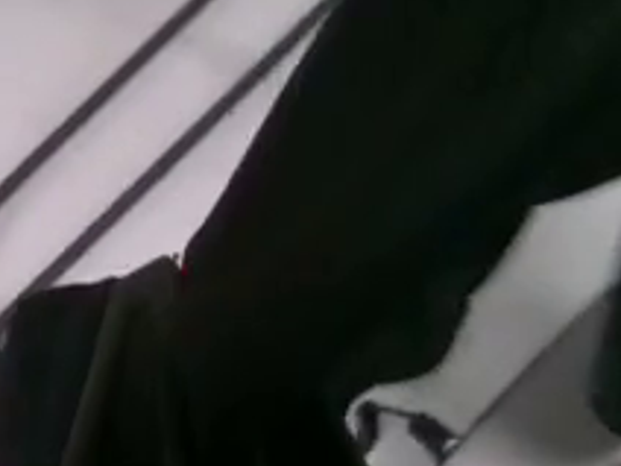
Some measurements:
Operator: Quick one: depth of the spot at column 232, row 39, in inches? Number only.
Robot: 50.8
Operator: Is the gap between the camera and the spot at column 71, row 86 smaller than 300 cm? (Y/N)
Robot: Y
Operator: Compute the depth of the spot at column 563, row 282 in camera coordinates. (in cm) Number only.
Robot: 112.0
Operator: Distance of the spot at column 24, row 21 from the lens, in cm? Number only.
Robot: 134.9
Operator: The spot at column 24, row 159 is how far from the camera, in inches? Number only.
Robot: 49.3
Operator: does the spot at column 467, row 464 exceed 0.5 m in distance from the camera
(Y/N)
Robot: Y
